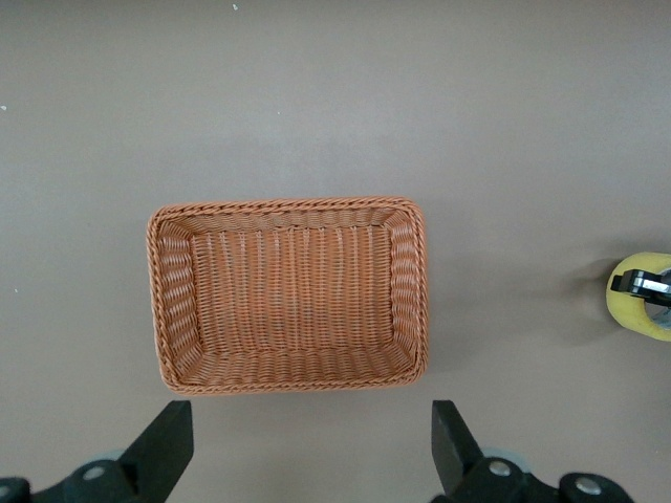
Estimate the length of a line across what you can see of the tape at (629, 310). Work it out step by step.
True size ≈ 10.8 cm
Edge pixels: (637, 254), (637, 332)
Size in the image = 332 − 254 = 78 px
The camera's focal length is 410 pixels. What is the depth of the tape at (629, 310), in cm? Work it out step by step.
Depth = focal length × true size / size in the image = 410 × 10.8 / 78 = 56.8 cm
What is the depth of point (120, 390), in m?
0.575
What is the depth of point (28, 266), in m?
0.552
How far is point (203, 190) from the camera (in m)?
0.550
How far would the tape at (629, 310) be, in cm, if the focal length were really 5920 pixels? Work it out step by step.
Depth = focal length × true size / size in the image = 5920 × 10.8 / 78 = 819.7 cm
